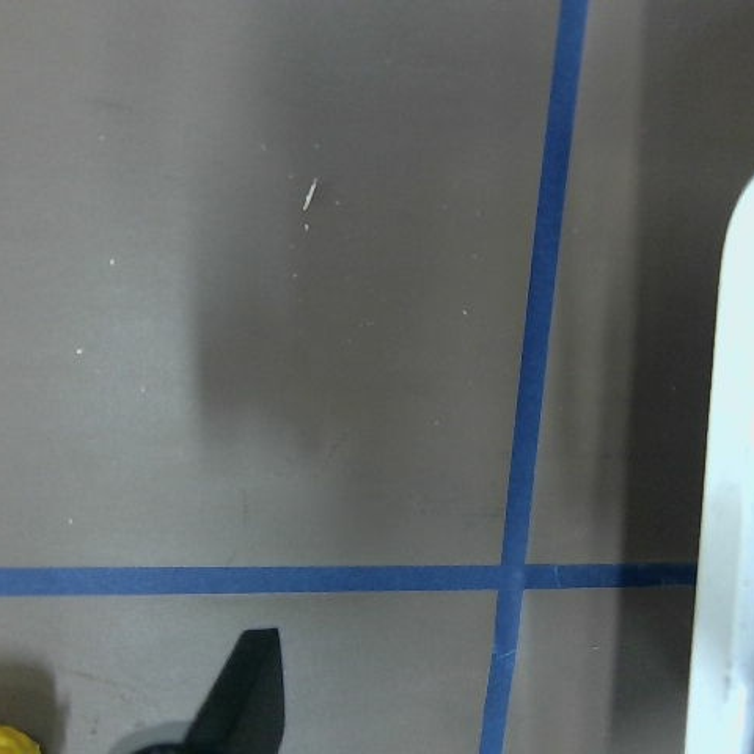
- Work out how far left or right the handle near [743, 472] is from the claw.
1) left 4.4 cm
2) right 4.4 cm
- 2
